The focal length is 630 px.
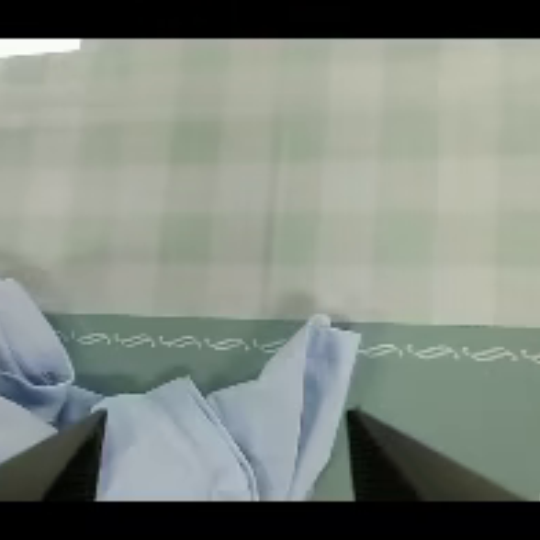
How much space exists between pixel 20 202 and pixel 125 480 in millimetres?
250

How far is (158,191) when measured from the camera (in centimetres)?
48.9

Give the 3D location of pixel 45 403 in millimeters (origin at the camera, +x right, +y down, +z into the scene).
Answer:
(-162, 96, 441)

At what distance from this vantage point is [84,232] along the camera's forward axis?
490 millimetres

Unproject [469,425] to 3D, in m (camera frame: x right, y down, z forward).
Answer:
(0.127, 0.100, 0.411)

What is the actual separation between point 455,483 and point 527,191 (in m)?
0.344

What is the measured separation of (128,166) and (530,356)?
321 mm

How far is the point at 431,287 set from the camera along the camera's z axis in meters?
0.438

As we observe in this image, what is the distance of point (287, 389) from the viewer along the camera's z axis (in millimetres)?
412

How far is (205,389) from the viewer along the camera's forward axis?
44.3cm

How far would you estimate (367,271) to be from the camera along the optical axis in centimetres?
44.7

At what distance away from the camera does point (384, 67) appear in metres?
0.484

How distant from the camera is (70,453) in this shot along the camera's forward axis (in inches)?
6.05

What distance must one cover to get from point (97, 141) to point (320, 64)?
0.608ft

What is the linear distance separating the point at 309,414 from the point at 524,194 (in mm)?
207

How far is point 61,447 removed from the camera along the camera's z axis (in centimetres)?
15.5

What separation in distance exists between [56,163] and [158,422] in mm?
239

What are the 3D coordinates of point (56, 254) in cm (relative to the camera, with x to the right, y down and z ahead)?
(-16.9, -1.2, 48.9)
